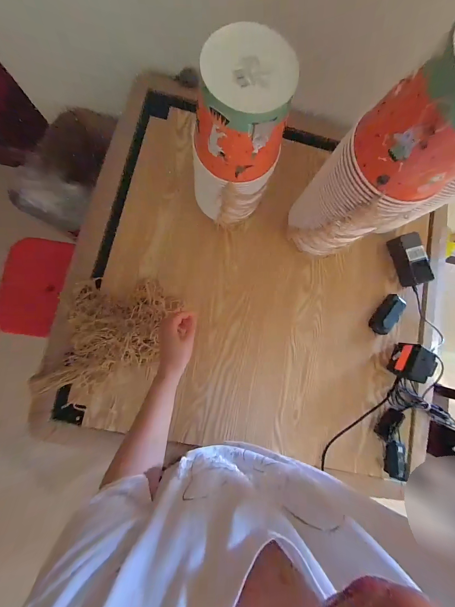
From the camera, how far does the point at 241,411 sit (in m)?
0.575

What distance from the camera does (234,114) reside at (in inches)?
11.69

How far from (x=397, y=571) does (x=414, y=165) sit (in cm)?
40.4

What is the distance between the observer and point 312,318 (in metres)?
0.606

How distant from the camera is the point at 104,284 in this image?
550 mm

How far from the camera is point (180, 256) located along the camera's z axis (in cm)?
58.4

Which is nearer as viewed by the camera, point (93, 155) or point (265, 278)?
point (265, 278)

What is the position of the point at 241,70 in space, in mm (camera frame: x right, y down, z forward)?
(18, -304, 299)

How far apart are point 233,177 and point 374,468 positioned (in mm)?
715

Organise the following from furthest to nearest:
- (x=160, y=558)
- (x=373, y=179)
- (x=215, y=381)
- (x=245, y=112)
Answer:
(x=215, y=381) > (x=373, y=179) > (x=245, y=112) > (x=160, y=558)

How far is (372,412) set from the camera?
60.5 centimetres

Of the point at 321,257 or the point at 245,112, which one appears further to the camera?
the point at 321,257

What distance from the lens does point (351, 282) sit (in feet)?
2.050

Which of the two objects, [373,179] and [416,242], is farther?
[416,242]

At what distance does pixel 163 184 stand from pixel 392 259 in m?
0.619

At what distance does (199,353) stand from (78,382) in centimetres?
26.8

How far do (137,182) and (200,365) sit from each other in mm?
467

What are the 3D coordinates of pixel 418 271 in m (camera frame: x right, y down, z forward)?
(0.464, -0.079, 0.581)

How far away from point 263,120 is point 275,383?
1.698 feet

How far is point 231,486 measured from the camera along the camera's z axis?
0.939 ft

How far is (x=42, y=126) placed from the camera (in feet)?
2.351

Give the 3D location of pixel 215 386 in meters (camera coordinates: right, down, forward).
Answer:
(-0.028, 0.189, 0.566)

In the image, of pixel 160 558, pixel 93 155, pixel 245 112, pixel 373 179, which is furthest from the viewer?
pixel 93 155
